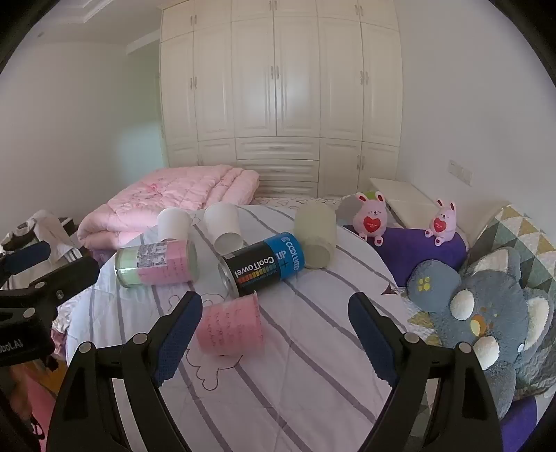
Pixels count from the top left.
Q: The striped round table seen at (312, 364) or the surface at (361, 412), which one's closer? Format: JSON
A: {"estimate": "surface at (361, 412)"}
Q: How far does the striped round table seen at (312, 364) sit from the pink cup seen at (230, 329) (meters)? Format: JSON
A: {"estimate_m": 0.097}
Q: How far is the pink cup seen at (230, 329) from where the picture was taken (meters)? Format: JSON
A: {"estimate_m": 0.191}
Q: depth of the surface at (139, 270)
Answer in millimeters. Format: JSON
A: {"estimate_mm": 269}
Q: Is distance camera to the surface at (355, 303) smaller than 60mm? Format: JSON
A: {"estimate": false}
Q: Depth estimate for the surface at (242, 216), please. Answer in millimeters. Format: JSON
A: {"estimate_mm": 492}
